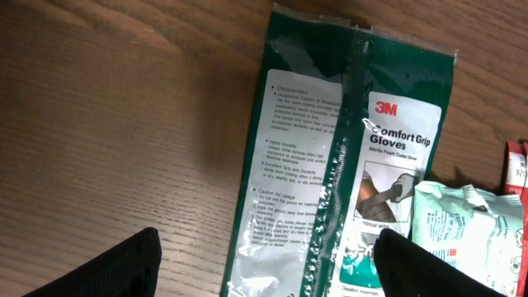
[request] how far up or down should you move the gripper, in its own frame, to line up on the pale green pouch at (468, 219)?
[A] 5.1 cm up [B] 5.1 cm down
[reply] B
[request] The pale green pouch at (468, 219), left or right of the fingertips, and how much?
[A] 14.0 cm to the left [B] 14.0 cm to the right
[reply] B
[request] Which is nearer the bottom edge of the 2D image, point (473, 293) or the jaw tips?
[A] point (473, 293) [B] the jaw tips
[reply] A
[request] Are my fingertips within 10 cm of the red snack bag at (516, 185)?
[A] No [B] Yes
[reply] A
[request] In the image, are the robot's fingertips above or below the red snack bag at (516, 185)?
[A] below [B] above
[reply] A
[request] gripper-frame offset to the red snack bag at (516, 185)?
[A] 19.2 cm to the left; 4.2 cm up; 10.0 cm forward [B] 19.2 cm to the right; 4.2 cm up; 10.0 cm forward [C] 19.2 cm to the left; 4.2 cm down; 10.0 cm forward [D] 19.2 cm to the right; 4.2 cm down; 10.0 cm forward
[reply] D
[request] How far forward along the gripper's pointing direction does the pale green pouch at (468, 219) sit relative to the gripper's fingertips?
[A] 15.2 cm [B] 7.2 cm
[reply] B
